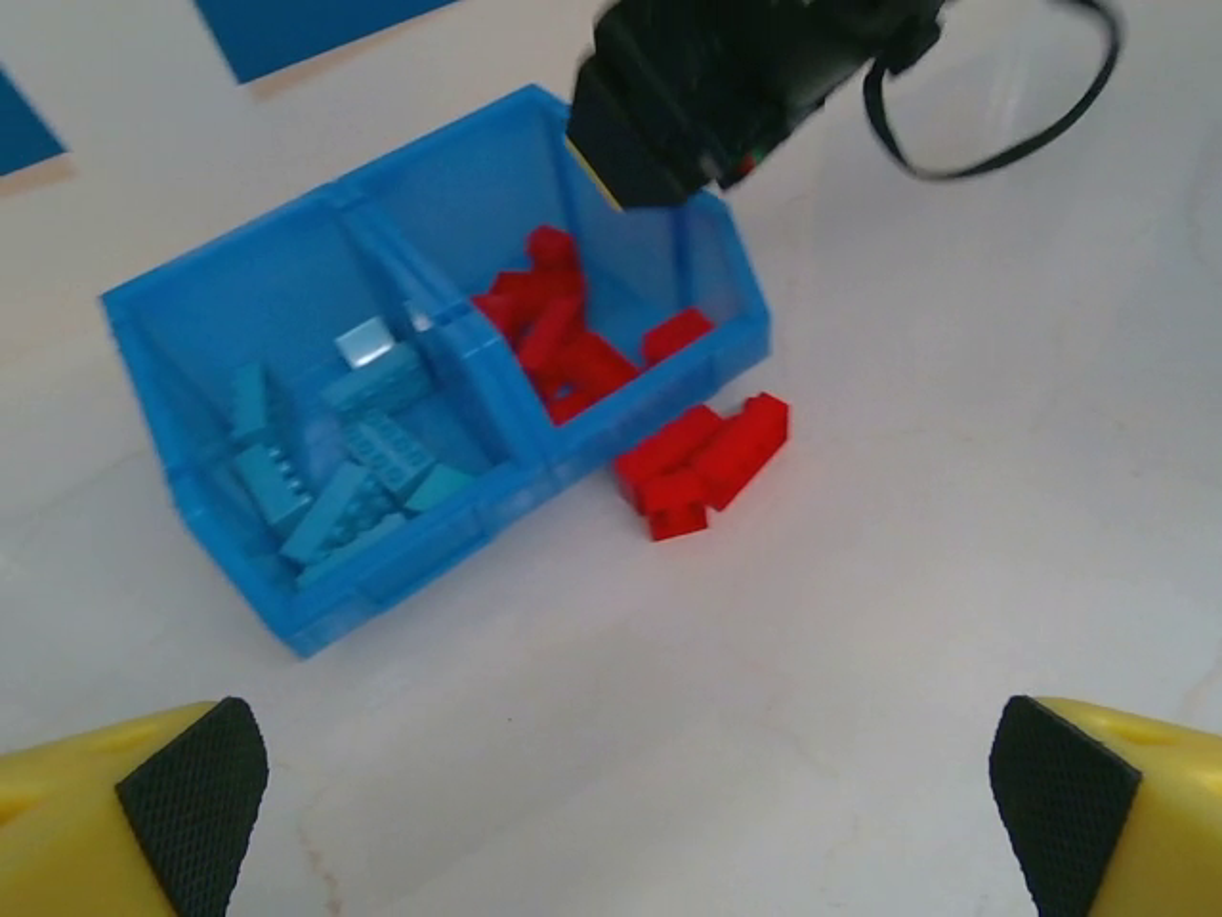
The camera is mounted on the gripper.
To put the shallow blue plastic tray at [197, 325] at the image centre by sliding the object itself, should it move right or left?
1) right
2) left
1
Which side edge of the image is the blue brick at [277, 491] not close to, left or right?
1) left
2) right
2
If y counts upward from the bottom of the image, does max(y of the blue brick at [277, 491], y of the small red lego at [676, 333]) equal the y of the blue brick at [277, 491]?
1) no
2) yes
1
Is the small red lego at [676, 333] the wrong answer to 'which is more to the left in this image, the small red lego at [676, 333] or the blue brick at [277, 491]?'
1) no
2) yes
2
